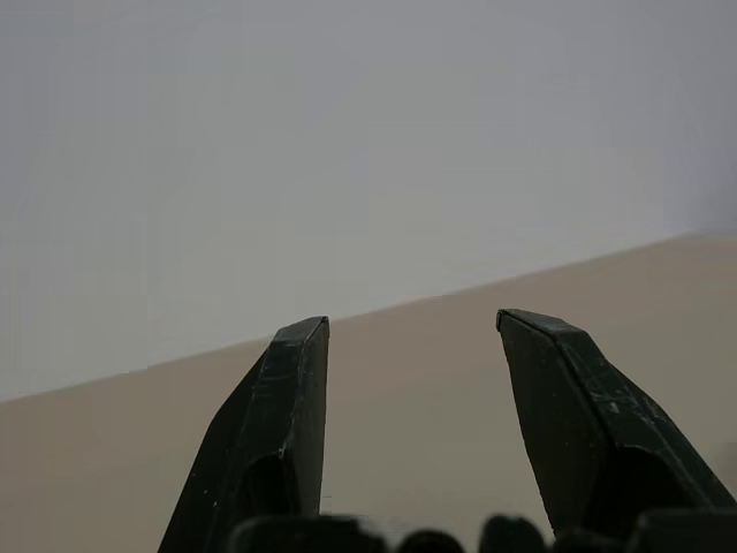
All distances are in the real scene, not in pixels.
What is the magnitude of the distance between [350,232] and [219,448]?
0.53 metres

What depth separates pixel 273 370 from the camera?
0.07 m

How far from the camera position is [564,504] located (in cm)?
7.0

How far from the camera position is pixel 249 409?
66 millimetres

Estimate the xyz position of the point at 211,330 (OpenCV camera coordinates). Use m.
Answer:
(-0.194, 0.063, 0.561)

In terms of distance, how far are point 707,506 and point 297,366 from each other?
0.192 ft

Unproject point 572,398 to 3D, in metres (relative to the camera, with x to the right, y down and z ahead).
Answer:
(0.031, 0.018, 0.068)

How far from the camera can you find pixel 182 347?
556 millimetres

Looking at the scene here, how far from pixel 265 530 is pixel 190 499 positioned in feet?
0.04

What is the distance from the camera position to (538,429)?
8.1 centimetres

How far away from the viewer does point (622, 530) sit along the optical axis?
0.06 meters

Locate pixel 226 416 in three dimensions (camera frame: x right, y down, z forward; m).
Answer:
(-0.021, 0.020, 0.065)

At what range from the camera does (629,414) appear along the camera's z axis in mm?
63

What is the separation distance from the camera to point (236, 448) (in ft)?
0.20

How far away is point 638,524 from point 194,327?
558 mm

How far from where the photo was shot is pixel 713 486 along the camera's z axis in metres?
0.06
